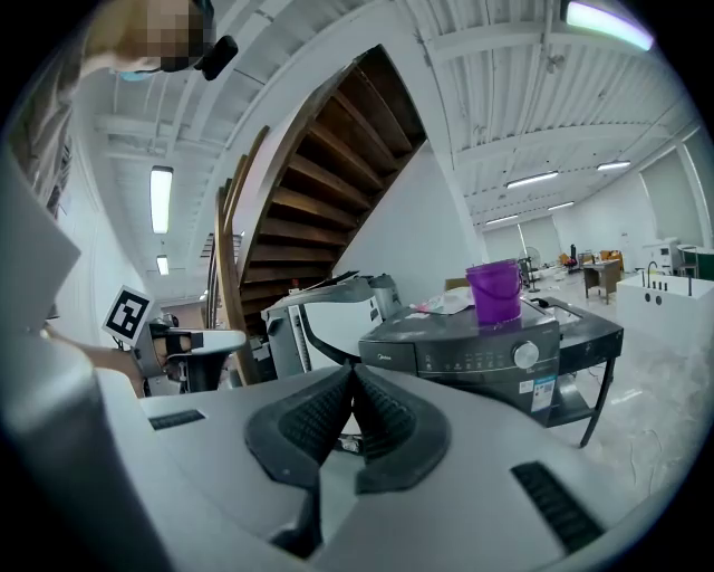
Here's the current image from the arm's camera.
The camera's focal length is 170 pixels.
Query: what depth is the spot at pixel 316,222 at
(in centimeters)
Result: 161.5
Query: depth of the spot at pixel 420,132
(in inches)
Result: 55.6
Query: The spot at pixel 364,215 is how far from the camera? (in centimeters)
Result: 194.8
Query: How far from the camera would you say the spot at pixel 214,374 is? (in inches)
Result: 6.8
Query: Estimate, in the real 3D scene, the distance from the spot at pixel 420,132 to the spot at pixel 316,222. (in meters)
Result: 1.539
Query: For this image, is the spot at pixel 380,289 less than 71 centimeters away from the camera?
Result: No
